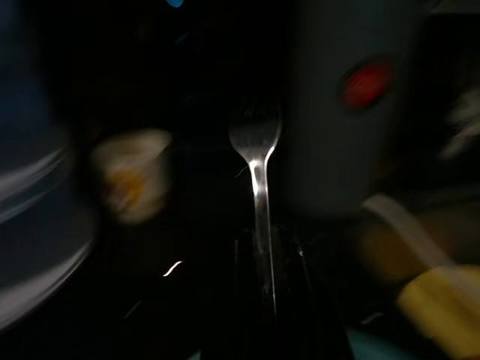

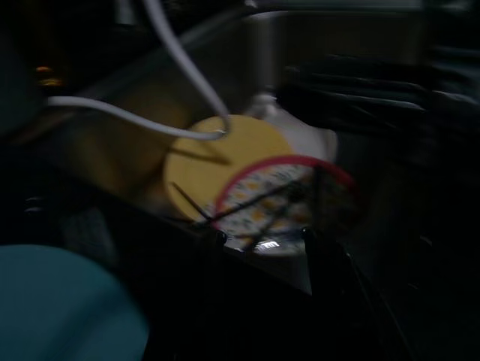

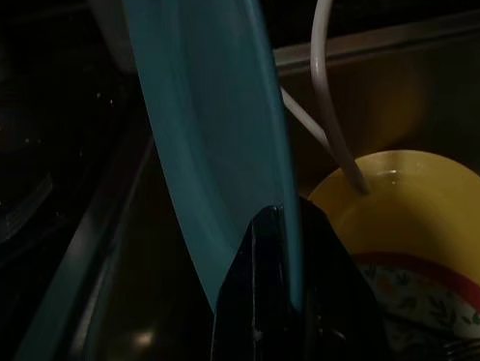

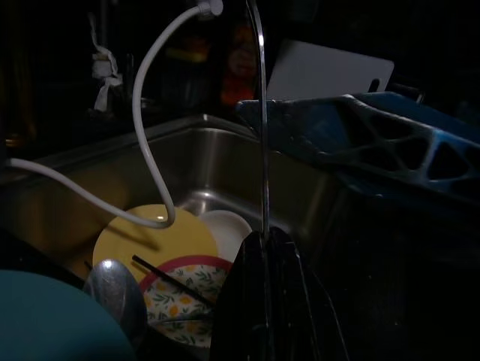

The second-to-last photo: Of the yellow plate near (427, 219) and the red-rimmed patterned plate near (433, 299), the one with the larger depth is the yellow plate.
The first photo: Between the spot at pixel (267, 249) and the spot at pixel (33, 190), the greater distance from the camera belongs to the spot at pixel (33, 190).
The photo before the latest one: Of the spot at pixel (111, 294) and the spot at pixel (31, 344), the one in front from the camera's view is the spot at pixel (31, 344).
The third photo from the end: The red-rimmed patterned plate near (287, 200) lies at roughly 17 inches from the camera.
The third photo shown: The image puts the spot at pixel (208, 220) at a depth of 8 inches.
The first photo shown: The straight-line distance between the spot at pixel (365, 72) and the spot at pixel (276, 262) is 10 inches.
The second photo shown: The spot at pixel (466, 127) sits 5 inches from the camera.
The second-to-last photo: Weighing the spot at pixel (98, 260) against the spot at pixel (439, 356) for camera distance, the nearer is the spot at pixel (98, 260).
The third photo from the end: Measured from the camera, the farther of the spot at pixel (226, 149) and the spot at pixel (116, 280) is the spot at pixel (226, 149).
